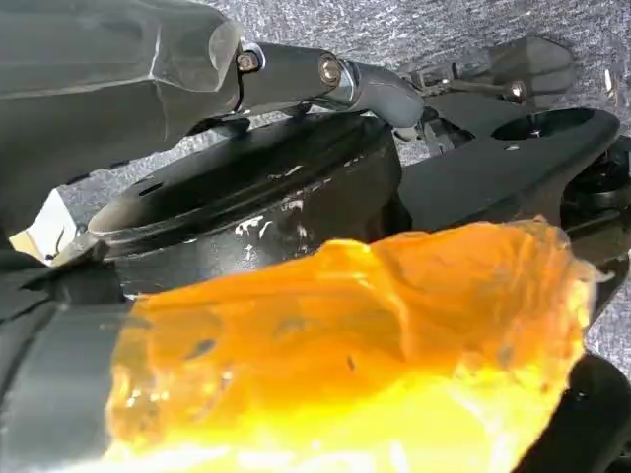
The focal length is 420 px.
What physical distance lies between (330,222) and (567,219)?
0.12m

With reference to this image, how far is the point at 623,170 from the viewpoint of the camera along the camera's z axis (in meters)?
0.17

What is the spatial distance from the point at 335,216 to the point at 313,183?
0.01 m

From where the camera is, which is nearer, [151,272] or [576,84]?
[151,272]

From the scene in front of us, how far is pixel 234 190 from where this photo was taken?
0.332 ft

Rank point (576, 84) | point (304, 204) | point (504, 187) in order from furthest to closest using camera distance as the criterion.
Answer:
point (576, 84) → point (504, 187) → point (304, 204)

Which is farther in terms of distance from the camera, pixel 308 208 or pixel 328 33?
pixel 328 33

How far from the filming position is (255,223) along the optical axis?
9.7 cm

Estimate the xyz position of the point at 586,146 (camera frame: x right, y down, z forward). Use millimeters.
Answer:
(102, -34, 160)

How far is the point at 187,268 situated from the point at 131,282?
0.050 feet

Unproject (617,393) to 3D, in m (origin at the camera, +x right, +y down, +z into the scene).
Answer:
(0.151, 0.079, 0.213)

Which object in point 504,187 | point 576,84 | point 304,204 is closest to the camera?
point 304,204

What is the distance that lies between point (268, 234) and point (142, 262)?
3.1 cm

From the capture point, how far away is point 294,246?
101 mm

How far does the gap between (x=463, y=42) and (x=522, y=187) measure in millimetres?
274

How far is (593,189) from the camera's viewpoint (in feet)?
0.56

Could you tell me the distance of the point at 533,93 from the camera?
0.34 meters

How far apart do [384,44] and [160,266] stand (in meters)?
0.36

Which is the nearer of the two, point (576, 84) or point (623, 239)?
point (623, 239)

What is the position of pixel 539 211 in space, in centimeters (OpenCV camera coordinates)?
(7.5, -0.8, 14.3)

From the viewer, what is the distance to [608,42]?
32.6 cm

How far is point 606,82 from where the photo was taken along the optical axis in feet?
1.10

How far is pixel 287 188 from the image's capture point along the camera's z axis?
9.9 centimetres
